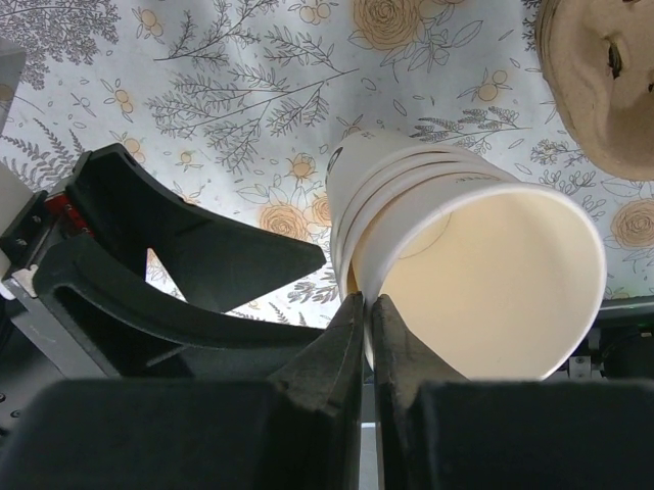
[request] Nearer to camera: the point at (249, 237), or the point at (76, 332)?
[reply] Of the point at (249, 237) and the point at (76, 332), the lower depth value goes to the point at (76, 332).
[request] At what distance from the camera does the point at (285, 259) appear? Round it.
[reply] The range from the camera to the point at (285, 259) is 0.25 m.
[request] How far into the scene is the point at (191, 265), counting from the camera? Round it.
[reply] From where the picture was taken, the point at (191, 265) is about 0.23 m away.
